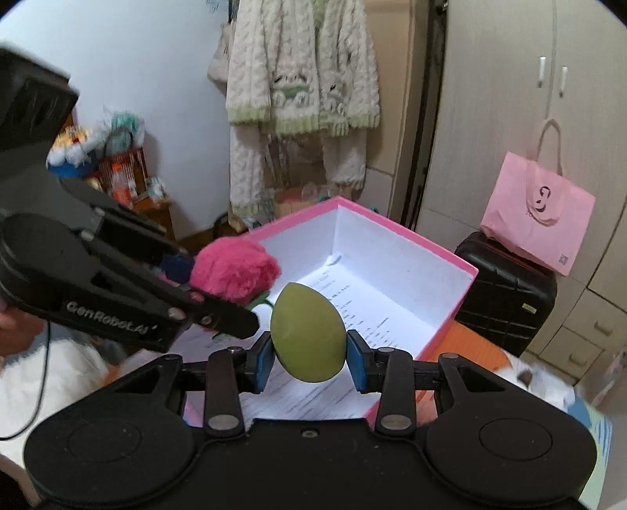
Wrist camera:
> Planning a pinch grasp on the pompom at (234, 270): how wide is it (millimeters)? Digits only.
49
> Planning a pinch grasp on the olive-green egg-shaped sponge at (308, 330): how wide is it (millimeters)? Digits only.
35
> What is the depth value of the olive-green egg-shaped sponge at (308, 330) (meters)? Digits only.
0.128
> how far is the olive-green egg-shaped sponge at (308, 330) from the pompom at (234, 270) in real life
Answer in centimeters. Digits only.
5.6
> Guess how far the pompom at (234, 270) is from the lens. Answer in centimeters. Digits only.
15.6
